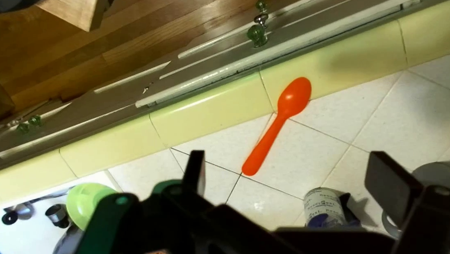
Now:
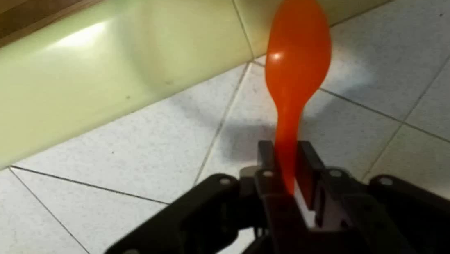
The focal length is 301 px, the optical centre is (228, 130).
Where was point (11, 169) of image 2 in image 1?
[170, 149]
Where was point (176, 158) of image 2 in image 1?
[238, 151]
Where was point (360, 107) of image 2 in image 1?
[327, 136]
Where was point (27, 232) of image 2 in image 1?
[171, 177]
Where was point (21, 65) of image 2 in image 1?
[183, 110]
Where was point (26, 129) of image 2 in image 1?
[180, 133]
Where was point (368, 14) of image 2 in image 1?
[327, 96]
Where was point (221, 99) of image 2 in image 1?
[260, 127]
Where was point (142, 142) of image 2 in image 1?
[224, 142]
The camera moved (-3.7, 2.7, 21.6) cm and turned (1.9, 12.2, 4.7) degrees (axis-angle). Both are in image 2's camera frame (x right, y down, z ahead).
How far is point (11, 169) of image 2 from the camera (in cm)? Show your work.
Same point in image 1: (170, 149)
Lens distortion: small
With the camera's turn undone = (170, 149) rotated by (-1.9, -12.2, -4.7) degrees = (102, 168)
Shift in x = 102 - 11 = 91 px
Pixels from centre = 102 - 228 = -126 px
Depth = (focal length * move right - pixels from centre * move ahead) / shift = (301 * (-3.7) - (-126) * 21.6) / 91 = (-1113.7 - (-2721.6)) / 91 = 1607.9 / 91 = 17.7 cm
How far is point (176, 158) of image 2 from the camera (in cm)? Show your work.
Same point in image 1: (238, 151)
Lens distortion: small
With the camera's turn undone = (238, 151) rotated by (-1.9, -12.2, -4.7) degrees = (175, 163)
Shift in y = 163 - 158 = 5 px, too small to triangulate
Depth: about 18.3 cm
